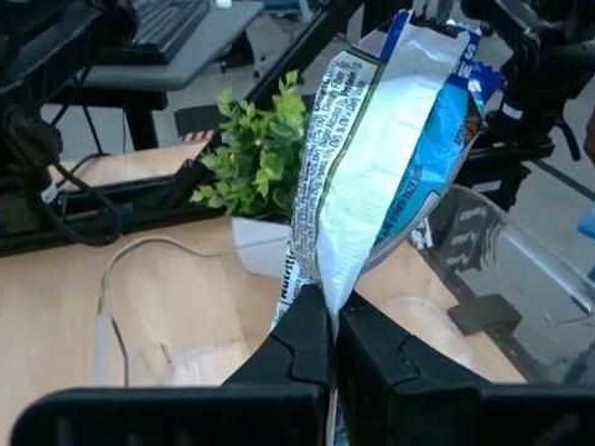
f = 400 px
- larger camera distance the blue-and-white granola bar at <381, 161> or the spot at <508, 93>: spot at <508, 93>
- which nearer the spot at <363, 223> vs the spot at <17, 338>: spot at <363, 223>
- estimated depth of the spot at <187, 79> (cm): 64
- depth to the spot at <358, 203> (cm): 10
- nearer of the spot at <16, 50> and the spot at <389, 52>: spot at <389, 52>
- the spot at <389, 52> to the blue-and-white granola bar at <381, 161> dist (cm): 3
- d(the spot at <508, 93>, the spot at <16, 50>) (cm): 57
